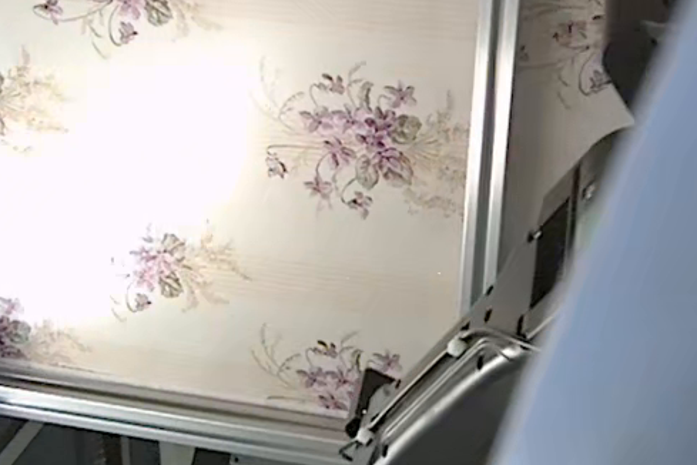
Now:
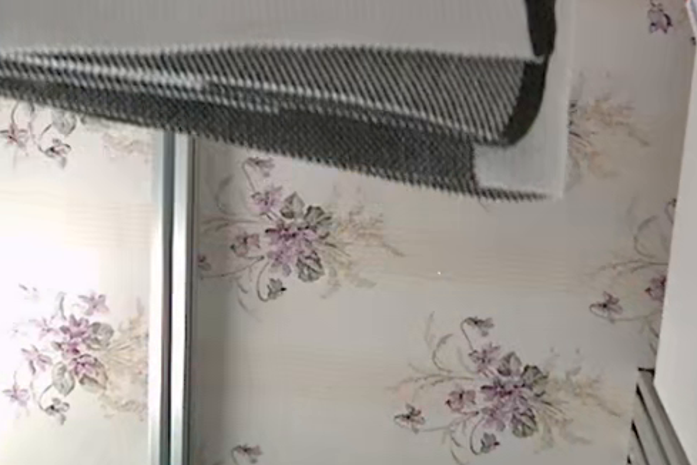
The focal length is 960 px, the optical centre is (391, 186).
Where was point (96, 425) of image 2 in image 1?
[399, 220]
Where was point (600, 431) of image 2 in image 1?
out of view
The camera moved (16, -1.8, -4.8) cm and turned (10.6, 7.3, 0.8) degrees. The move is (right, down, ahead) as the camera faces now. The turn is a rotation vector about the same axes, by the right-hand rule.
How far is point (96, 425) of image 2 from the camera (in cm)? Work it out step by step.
In image 1: (399, 220)
Lens distortion: small, but non-square pixels can throw off triangulation
Estimated depth ≈ 81.5 cm
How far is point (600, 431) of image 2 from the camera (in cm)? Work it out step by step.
In image 1: out of view, so can't triangulate
Estimated depth ≈ 78.6 cm
